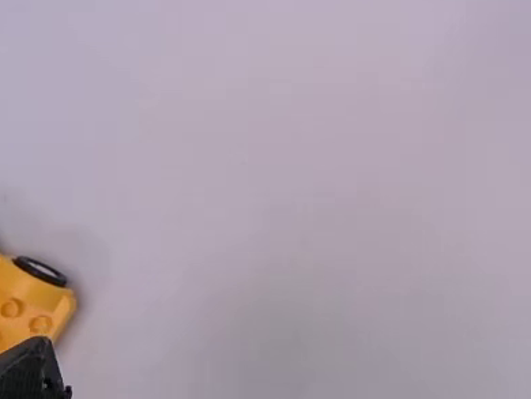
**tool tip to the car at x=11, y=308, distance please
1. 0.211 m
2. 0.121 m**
1

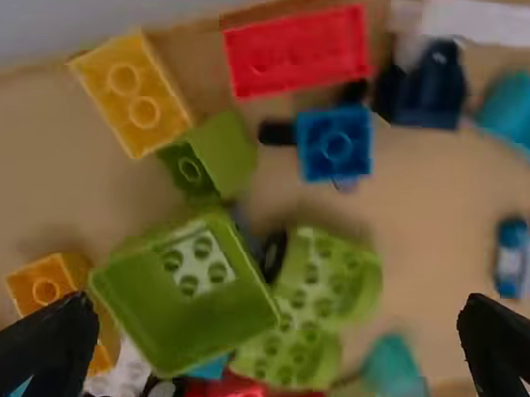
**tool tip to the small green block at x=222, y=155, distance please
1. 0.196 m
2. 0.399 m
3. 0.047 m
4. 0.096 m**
4

